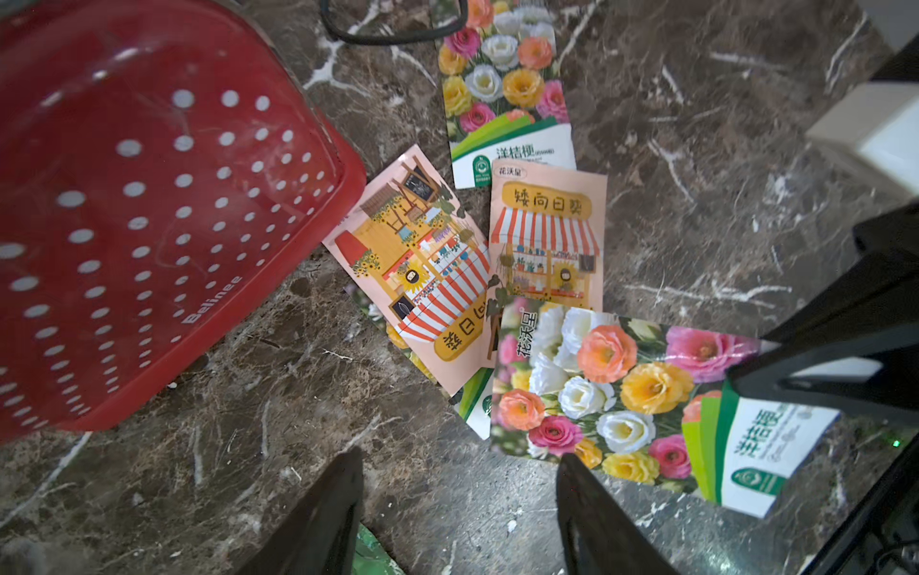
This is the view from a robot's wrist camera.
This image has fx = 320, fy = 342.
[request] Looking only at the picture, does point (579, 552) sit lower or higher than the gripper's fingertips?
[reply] lower
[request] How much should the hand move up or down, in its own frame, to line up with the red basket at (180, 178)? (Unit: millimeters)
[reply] 65 millimeters up
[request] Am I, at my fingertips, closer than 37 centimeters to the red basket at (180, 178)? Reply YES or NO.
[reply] YES
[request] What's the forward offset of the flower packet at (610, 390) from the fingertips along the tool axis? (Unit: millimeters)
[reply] 77 millimeters
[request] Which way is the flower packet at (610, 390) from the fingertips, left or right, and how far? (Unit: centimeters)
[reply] 9 centimeters to the right
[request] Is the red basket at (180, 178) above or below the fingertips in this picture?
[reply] above
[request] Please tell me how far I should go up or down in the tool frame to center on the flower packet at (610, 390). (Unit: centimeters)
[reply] 4 centimeters down
